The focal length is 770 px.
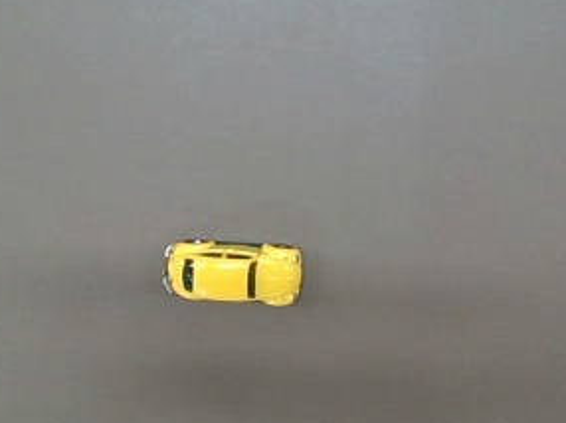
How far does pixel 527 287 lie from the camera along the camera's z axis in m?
0.618

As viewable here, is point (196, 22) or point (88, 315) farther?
point (88, 315)

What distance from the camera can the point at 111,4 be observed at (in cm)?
59.1

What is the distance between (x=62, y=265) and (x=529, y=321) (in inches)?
15.12

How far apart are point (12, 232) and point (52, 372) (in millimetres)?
123

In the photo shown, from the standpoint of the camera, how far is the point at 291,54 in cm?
59.3

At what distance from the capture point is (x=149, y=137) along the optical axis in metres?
0.608

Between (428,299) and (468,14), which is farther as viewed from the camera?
(428,299)

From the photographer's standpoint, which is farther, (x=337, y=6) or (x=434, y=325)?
(x=434, y=325)

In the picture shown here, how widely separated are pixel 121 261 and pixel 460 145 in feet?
0.941

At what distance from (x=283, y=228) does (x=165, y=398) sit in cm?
17.7

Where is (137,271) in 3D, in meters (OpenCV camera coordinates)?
(-0.119, 0.049, 0.627)

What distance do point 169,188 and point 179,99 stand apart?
7.1cm

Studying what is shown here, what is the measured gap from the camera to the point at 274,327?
0.631 m

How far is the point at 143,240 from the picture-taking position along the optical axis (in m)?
0.622

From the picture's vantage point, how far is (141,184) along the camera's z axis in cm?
61.5

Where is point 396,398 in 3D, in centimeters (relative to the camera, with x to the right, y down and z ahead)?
(9.5, 15.6, 63.7)

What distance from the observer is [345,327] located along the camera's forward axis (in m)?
0.629

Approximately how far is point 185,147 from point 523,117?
0.266m

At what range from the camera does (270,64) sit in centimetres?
59.5

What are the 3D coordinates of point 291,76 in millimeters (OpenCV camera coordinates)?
(7, -105, 596)
